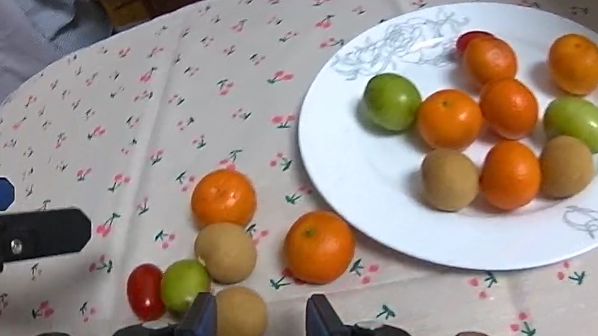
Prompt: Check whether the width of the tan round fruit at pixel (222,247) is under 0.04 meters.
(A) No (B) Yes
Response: B

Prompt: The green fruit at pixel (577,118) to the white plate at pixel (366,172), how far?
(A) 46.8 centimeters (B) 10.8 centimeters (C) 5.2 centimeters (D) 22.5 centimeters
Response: B

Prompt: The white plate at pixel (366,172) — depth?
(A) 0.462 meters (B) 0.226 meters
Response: B

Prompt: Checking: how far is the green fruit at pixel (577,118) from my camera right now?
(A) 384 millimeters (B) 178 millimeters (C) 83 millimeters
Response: B

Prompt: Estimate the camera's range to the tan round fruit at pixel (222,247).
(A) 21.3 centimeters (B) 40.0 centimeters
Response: A

